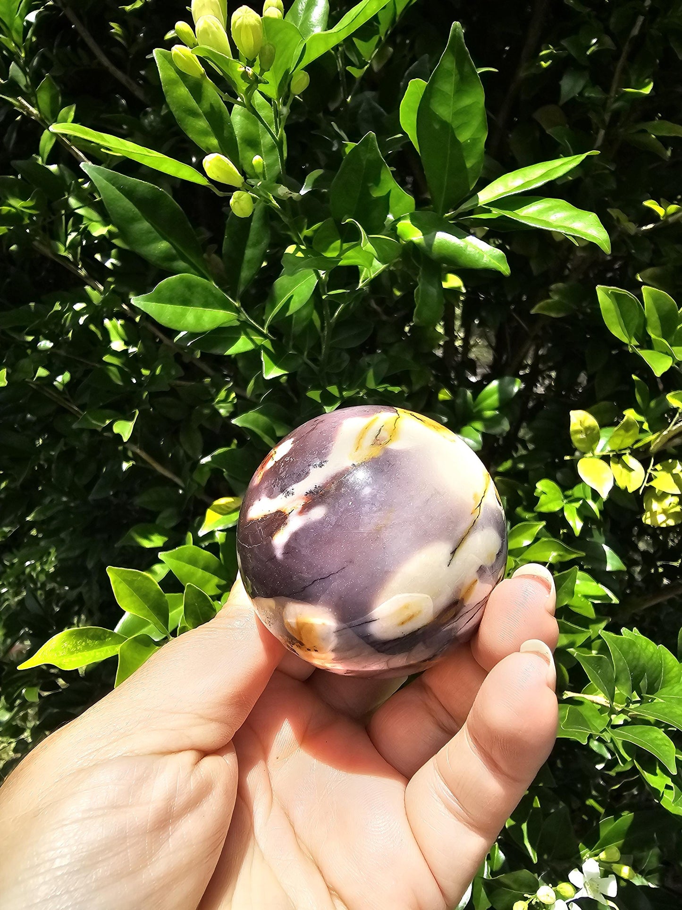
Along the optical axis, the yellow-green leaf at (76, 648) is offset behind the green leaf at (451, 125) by 4.3 centimetres.
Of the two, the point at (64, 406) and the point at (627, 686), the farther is the point at (64, 406).
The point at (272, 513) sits 24.2 centimetres from the camera.
